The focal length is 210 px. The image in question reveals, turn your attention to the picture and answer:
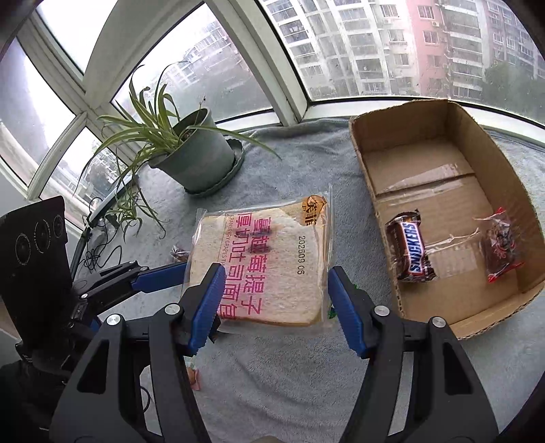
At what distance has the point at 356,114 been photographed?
1.015 feet

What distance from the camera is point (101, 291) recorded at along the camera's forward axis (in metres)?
0.118

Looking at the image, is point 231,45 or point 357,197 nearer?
point 357,197

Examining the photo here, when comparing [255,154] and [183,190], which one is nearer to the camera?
[255,154]

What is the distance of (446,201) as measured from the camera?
18.2cm

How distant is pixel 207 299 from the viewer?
0.279 ft

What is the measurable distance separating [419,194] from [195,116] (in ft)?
1.349

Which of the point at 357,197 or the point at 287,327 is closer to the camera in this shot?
the point at 287,327

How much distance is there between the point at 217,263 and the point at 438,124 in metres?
0.324

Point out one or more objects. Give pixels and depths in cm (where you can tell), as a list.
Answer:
- grey cloth (306, 163): 31.5 cm
- cardboard box (371, 170)
- red-edged packet (502, 248)

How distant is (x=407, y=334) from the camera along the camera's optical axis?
60mm

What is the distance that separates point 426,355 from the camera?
49 mm

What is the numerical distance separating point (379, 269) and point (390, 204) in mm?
77

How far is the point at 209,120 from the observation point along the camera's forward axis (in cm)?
32.0

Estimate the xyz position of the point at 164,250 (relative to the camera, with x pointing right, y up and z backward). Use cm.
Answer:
(-21.3, -6.9, -36.6)

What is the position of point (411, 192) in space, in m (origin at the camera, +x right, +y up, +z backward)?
(0.165, 0.027, -0.210)

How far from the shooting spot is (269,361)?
18.6 cm

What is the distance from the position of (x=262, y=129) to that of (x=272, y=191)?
161 mm
